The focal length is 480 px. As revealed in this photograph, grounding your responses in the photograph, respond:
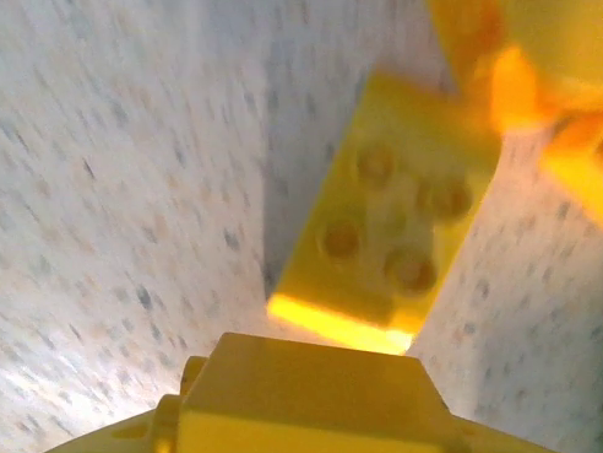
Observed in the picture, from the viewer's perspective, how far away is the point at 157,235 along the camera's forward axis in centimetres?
11.8

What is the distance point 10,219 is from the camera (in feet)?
0.38

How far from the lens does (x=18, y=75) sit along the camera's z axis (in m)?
0.12

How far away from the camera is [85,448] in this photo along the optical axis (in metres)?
0.07

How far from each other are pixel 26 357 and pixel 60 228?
1.37 inches

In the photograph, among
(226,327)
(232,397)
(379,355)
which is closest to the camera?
(232,397)

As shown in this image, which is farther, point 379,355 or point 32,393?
point 32,393

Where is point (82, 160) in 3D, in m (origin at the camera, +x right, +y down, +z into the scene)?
(-0.053, -0.016, 0.117)

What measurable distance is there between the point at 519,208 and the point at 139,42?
0.328 ft

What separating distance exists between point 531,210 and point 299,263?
0.06 m

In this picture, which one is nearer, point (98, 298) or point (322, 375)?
point (322, 375)

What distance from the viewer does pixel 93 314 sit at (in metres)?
0.12

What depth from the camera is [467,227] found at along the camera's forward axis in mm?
99

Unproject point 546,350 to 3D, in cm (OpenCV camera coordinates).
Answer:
(6.2, 3.2, 12.1)

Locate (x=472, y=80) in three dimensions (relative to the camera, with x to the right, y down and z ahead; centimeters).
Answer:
(3.8, -3.2, 10.9)

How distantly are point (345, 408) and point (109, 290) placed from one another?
2.87 inches

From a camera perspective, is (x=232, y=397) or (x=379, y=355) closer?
(x=232, y=397)

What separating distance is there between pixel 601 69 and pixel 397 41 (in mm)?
45

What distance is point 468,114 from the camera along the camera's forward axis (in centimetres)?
10.4

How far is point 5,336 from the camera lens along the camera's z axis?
0.12 m

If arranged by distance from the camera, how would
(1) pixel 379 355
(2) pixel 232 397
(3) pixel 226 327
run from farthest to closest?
(3) pixel 226 327 → (1) pixel 379 355 → (2) pixel 232 397

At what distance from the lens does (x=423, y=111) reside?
0.10 m

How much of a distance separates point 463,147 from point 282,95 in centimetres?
4.4
